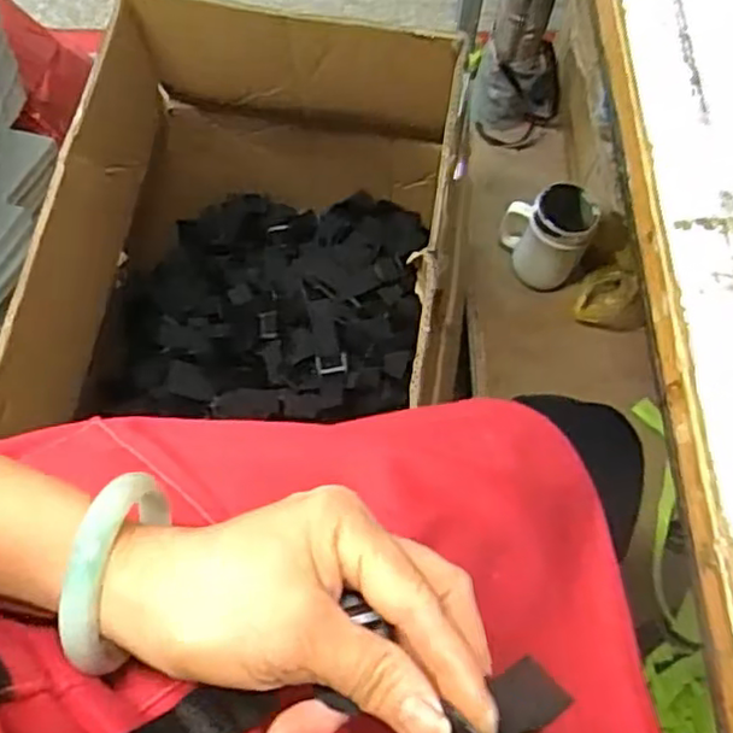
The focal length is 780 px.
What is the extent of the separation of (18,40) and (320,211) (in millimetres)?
424

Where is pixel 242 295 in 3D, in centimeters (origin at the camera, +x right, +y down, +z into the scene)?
(-13.8, -7.9, 87.3)

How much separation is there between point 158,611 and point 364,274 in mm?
659

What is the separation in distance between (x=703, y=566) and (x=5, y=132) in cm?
83.0

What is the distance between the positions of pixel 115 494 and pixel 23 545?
0.108 feet

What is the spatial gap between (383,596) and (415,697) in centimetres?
3.2

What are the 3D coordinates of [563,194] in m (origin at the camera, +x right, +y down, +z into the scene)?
(0.234, -0.204, 0.932)

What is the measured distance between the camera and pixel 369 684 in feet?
0.82

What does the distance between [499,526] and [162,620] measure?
20.1cm

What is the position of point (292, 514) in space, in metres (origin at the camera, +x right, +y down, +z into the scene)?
(-0.025, 0.050, 0.265)

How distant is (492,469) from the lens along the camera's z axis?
403 millimetres

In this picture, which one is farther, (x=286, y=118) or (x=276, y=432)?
(x=286, y=118)

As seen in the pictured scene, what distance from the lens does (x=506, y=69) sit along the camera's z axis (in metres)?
1.01

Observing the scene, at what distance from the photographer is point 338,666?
250 mm

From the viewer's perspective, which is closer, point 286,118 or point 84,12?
point 286,118

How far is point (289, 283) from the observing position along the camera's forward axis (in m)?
0.89

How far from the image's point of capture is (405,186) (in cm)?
100.3

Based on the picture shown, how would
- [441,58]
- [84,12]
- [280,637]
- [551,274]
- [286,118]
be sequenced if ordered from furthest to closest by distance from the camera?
1. [84,12]
2. [551,274]
3. [286,118]
4. [441,58]
5. [280,637]

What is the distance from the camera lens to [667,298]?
371 mm

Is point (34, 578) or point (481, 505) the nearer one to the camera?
point (34, 578)

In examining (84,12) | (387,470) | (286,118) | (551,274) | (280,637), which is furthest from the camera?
(84,12)

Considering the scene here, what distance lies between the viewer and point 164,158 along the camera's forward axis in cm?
97.1

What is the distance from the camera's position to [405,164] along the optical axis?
0.95 metres
